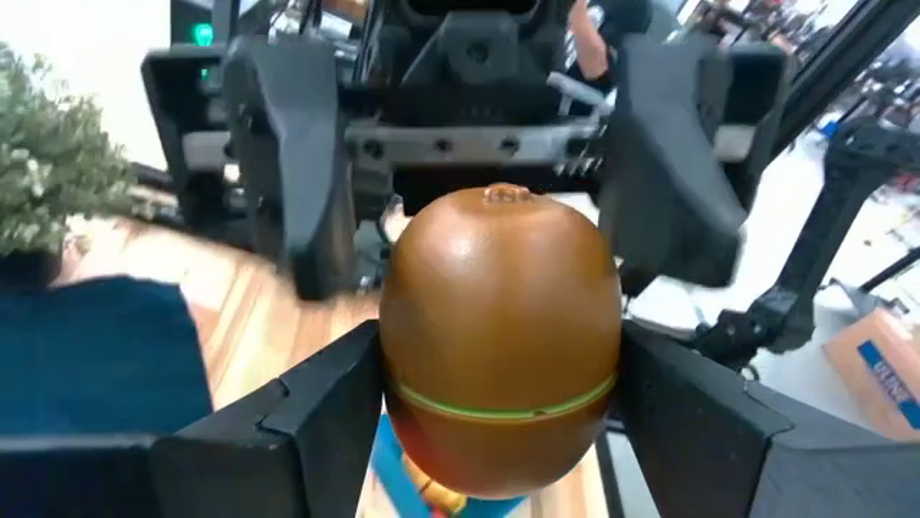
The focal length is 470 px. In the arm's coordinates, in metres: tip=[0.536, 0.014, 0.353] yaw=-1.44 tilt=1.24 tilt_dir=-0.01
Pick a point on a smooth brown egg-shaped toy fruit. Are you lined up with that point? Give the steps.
Smooth brown egg-shaped toy fruit: pixel (499, 302)
Spot straight below the gripper: (506, 344)
Gap right in the picture ≈ -0.014 m
Gap up in the picture ≈ -0.014 m, after correcting for the viewing angle (in raw pixels, the point is above the landing spot)
Picture right, in the arm's axes = (cos(yaw), sin(yaw)) = (cos(-1.44), sin(-1.44)) = (0.130, -0.991)
Picture up, in the arm's axes = (-sin(yaw), cos(yaw)) = (0.991, 0.130)
Move = gap right × picture right + gap up × picture up = -0.014 × (0.130, -0.991) + (-0.014) × (0.991, 0.130) = (-0.016, 0.012) m
Target = tip + move = (0.536, 0.014) + (-0.016, 0.012) = (0.520, 0.026) m
Length of the move = √((-0.016)² + 0.012²) = 0.02000 m
Lined up (within 0.02 m)? 0.02000 ≥ 0.02, so no
